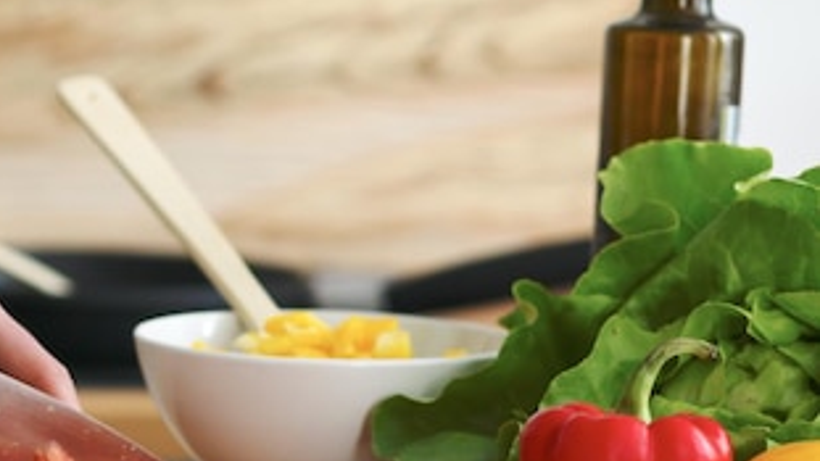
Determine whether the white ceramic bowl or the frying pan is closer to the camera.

The white ceramic bowl.

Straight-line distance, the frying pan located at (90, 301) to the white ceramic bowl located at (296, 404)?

Roughly 0.68 m.

